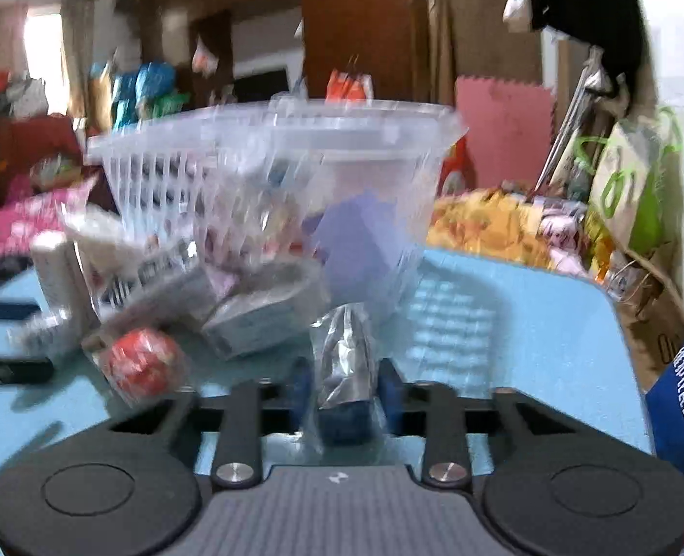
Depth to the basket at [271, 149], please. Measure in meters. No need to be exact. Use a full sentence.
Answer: Looking through the camera, the basket at [271, 149] is about 0.16 m away.
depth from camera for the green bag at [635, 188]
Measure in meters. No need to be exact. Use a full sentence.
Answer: Relative to the camera, the green bag at [635, 188] sits at a depth of 0.58 m.
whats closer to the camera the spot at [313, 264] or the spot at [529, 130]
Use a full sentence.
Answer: Of the spot at [529, 130] and the spot at [313, 264], the one nearer the lens is the spot at [313, 264].
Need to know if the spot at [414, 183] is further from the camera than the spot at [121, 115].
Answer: No
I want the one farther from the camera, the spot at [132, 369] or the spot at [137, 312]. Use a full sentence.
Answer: Out of the spot at [132, 369] and the spot at [137, 312], the one further from the camera is the spot at [137, 312].
